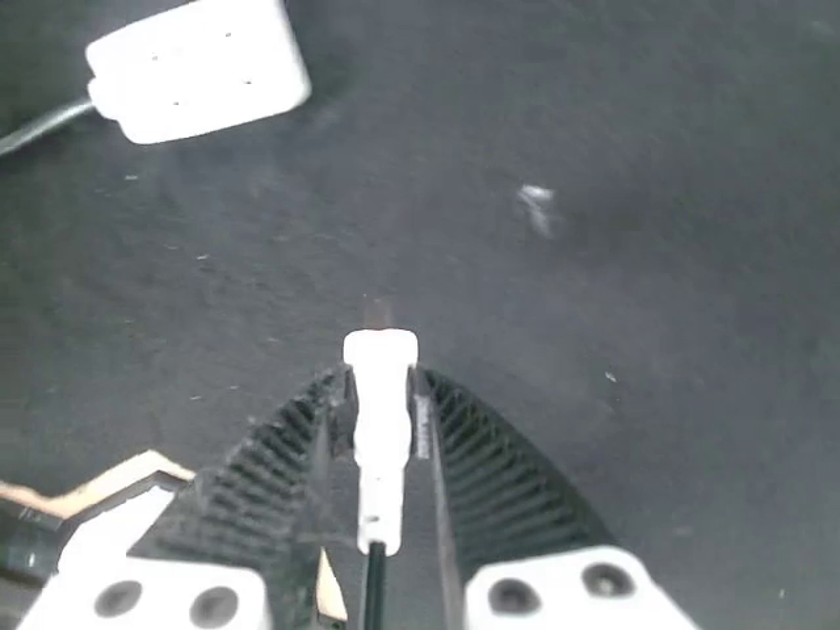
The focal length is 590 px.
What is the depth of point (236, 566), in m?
0.080
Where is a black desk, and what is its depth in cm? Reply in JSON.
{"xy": [630, 236], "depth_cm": 19.3}
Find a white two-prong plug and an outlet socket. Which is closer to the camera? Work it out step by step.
White two-prong plug: at (378, 358), depth ≈ 12.8 cm
Outlet socket: at (198, 72), depth ≈ 16.0 cm
Comparison: 12.8 < 16.0
Answer: white two-prong plug
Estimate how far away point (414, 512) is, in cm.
24.7
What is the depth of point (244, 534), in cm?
8.5
